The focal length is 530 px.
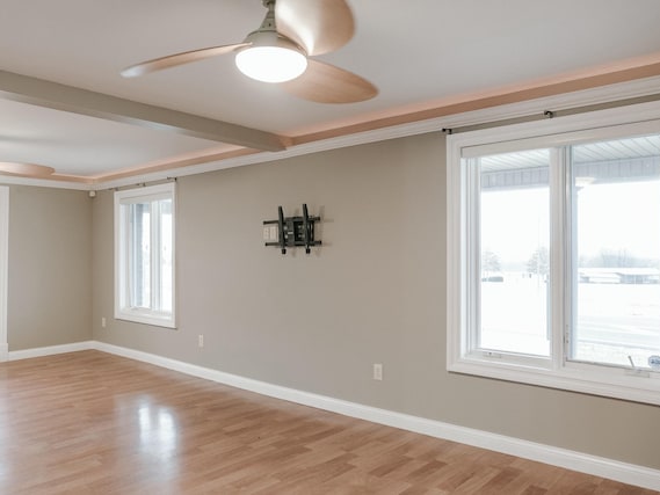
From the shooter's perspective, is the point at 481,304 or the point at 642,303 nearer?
the point at 642,303

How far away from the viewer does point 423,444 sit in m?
3.69

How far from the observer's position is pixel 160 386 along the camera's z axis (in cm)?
533

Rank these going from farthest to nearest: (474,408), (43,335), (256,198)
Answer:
(43,335), (256,198), (474,408)

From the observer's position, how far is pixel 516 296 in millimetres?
3623

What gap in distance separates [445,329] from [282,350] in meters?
1.75

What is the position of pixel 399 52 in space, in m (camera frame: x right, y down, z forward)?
(0.37, -1.03, 2.80)

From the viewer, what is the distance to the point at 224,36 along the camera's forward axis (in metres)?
2.58

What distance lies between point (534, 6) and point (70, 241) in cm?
681

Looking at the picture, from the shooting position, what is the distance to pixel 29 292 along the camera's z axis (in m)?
6.97

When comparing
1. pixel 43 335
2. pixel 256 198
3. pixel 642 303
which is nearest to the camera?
pixel 642 303

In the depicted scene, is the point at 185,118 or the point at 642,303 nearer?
the point at 642,303

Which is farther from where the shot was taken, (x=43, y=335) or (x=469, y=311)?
(x=43, y=335)

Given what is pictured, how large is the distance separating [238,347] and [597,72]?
3.94m

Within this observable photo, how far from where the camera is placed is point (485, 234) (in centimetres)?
379

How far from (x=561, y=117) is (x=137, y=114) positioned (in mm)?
2788

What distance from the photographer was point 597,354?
10.7 feet

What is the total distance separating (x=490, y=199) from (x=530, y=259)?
19.9 inches

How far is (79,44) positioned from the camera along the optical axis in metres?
2.67

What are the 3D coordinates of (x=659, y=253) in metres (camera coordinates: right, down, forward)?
(1.90, 0.03, 3.05)

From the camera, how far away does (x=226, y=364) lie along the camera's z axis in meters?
5.48

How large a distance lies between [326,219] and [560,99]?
2091 mm

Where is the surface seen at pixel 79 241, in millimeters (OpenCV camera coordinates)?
(-3501, -81, 7441)
